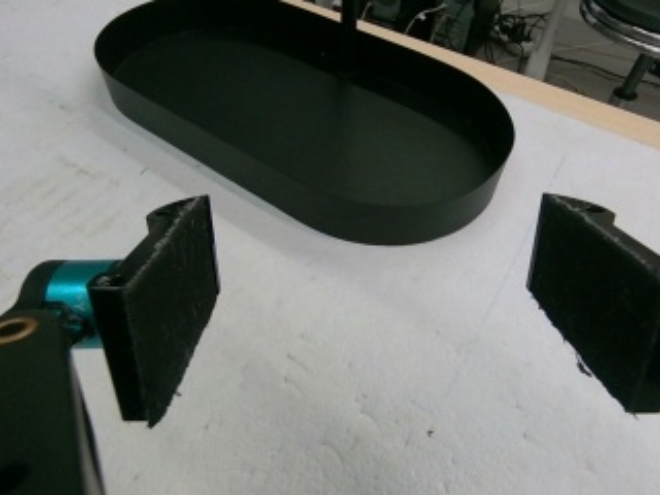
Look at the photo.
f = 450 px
Give the depth of the surface at (x=283, y=283) relative to the camera. Report lengths in centimetres. 21.9 centimeters.
What's the additional depth of the surface at (x=638, y=199) compared with the surface at (x=304, y=438)? Report lengths in centimetres. 9.6 centimeters.
Distance of the surface at (x=407, y=312) relative to the surface at (x=116, y=108)? Report lengths in centimetres. 24.2 centimeters.
How far is the surface at (x=283, y=283) located from the surface at (x=304, y=438)? Report lengths in centimetres. 7.4 centimeters.
